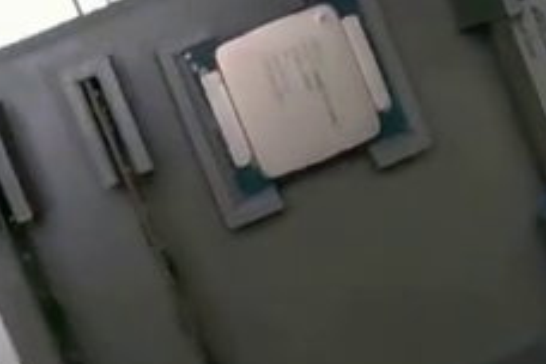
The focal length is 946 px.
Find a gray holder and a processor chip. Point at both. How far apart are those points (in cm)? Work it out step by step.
Gray holder: at (393, 324), depth: about 28.6 cm
Processor chip: at (297, 92), depth: about 27.1 cm
Gap in the image plane: about 7.7 cm
Depth gap = 28.6 - 27.1 = 1.5 cm
Straight-line distance = sqrt(gap in the image plane^2 + depth gap^2) = sqrt(7.7^2 + 1.5^2) = 7.8 cm
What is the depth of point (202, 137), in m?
0.273
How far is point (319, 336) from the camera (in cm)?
28.6
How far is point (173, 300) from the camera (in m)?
0.284
